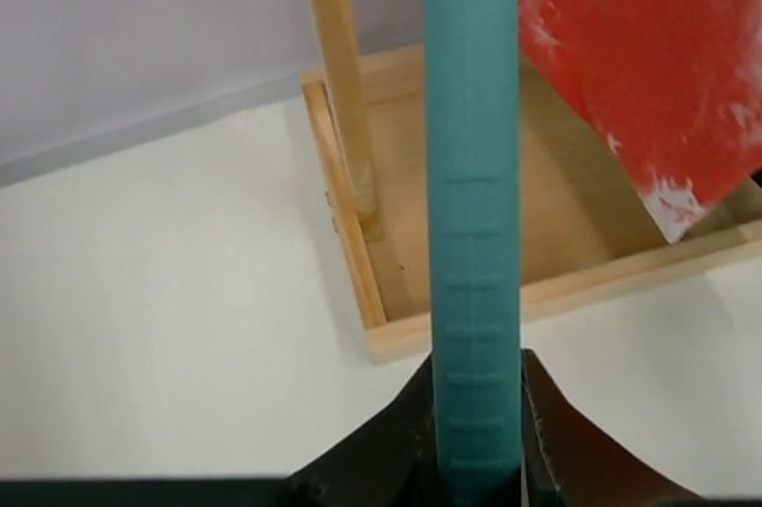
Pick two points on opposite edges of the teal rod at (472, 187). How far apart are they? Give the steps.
Physical size ≈ 1.0 cm
Endpoints: (428, 188), (519, 187)
Size in pixels = √((519 − 428)² + (188 − 187)²) = 91 px
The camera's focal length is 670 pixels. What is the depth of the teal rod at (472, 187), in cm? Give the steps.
Depth = focal length × physical size / size in pixels = 670 × 1.0 / 91 = 7.4 cm
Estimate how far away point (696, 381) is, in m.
0.511
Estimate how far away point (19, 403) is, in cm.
47.5
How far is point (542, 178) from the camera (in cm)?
55.8
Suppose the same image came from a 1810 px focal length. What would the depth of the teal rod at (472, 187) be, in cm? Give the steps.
Depth = focal length × physical size / size in pixels = 1810 × 1.0 / 91 = 19.9 cm
